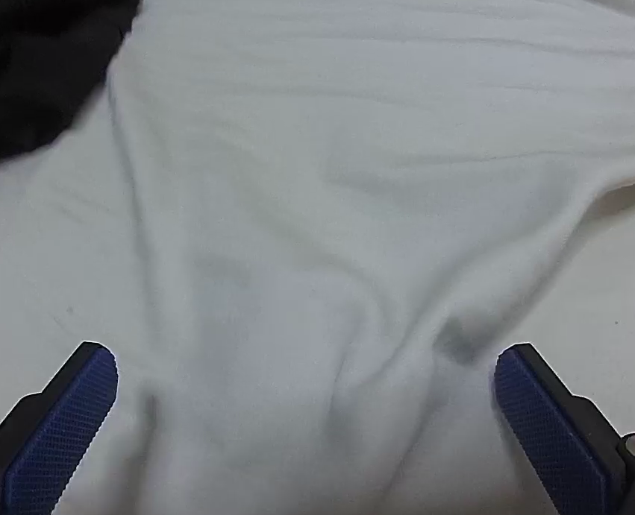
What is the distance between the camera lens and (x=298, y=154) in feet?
0.619

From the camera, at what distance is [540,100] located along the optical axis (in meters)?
0.174

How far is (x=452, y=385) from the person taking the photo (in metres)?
0.121

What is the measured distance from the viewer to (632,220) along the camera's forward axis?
0.133 m

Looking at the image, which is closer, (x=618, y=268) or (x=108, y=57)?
(x=618, y=268)

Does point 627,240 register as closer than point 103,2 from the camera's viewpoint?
Yes

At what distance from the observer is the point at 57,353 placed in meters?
0.158

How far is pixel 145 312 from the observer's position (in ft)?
0.526

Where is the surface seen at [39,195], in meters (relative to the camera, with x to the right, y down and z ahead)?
(-0.150, -0.031, 0.215)

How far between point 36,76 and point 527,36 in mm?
300

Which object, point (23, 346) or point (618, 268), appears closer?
point (618, 268)

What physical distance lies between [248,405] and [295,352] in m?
0.022

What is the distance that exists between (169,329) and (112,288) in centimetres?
3.5

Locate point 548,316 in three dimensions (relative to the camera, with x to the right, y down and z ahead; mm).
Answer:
(69, 19, 125)

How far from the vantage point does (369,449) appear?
0.118 meters

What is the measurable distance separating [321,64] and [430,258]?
13.0cm

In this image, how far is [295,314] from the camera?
0.147m
